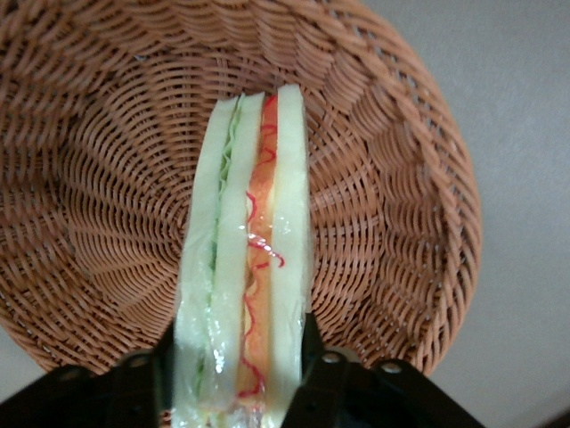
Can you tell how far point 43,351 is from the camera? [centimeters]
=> Close to 23 centimeters.
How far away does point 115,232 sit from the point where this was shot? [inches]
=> 9 inches.
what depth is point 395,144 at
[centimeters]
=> About 17 centimeters from the camera.
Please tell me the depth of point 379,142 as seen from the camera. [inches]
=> Maybe 7 inches.
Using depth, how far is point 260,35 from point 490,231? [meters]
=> approx 0.18 meters
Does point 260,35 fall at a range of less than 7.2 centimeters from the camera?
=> no
